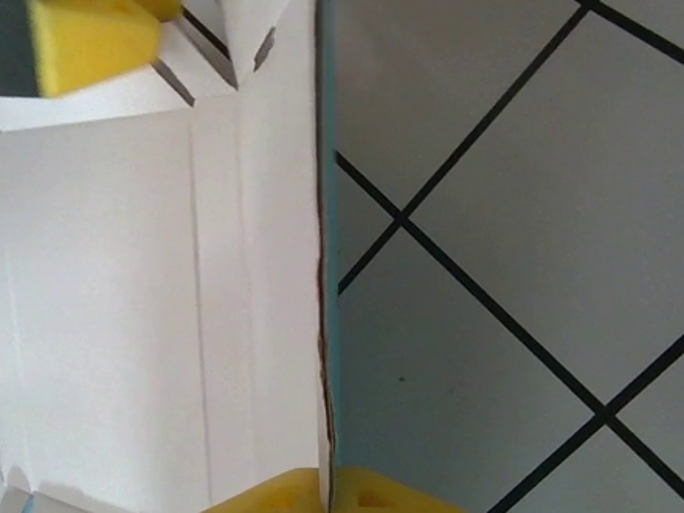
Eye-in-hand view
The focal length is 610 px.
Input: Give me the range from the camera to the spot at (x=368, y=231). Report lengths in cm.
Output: 24.7 cm.
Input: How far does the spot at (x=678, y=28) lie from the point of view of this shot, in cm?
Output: 20.5 cm.
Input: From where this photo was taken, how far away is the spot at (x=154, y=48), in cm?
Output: 19.2 cm.
